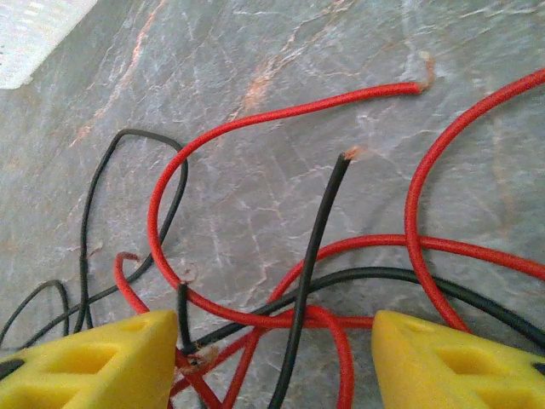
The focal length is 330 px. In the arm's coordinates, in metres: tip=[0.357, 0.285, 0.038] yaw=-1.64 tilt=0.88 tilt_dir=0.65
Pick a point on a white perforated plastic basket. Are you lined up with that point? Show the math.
White perforated plastic basket: pixel (32, 25)
Where the gripper would land, going straight down: (298, 321)
Gap right in the picture ≈ -0.213 m
Gap up in the picture ≈ 0.187 m
Picture right, in the arm's axes = (cos(yaw), sin(yaw)) = (cos(-1.64), sin(-1.64)) = (-0.069, -0.998)
Picture up, in the arm's axes = (-sin(yaw), cos(yaw)) = (0.998, -0.069)
Move = gap right × picture right + gap up × picture up = -0.213 × (-0.069, -0.998) + 0.187 × (0.998, -0.069) = (0.201, 0.200) m
Target = tip + move = (0.357, 0.285) + (0.201, 0.200) = (0.558, 0.485) m
Length of the move = √(0.201² + 0.200²) = 0.284 m
Lined up (within 0.02 m)? 0.284 ≥ 0.02, so no
